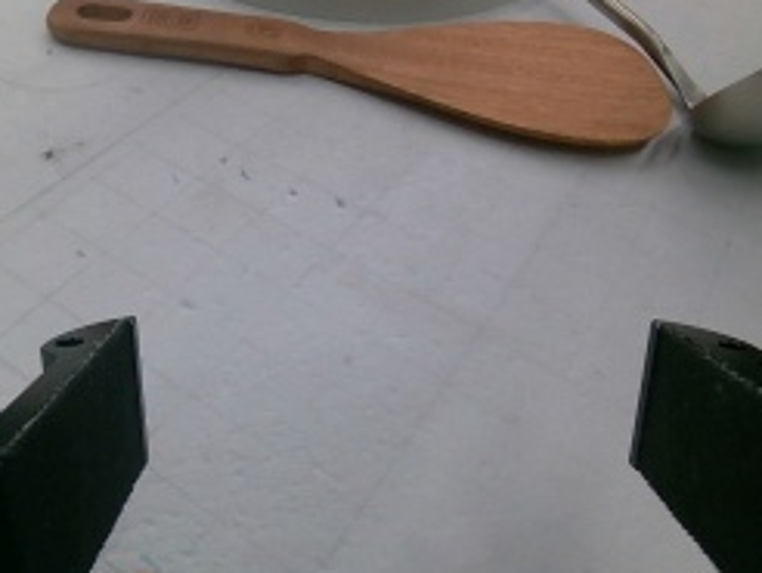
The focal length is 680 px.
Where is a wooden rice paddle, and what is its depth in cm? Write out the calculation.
Pixel: (546, 82)
Endpoints: (60, 0), (668, 101)
Span in pixels = sqrt((668 - 60)^2 + (101 - 0)^2) = 616 px
Real span ≈ 22.2 cm
Depth = focal length * real span / span in pixels = 680 * 22.2 / 616 = 24.5 cm
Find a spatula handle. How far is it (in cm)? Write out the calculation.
Pixel: (100, 23)
Endpoints: (51, 15), (303, 48)
Span in pixels = sqrt((303 - 51)^2 + (48 - 15)^2) = 254 px
Real span ≈ 9.1 cm
Depth = focal length * real span / span in pixels = 680 * 9.1 / 254 = 24.4 cm
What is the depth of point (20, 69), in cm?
23.0
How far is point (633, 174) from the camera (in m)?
0.223
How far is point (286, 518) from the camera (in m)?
0.141
